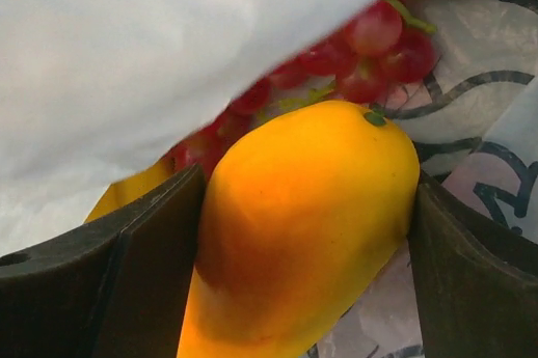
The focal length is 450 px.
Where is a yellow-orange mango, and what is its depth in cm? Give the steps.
Pixel: (306, 211)
Opposite edges: (199, 225), (389, 258)
Apparent span = √((389 − 199)² + (258 − 225)²) = 193 px
Real span ≈ 5.6 cm
Distance = focal length × real span ÷ apparent span = 450 × 5.6 ÷ 193 = 13.1 cm
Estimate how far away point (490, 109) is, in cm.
14.9
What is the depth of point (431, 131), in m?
0.158
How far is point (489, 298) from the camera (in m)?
0.072
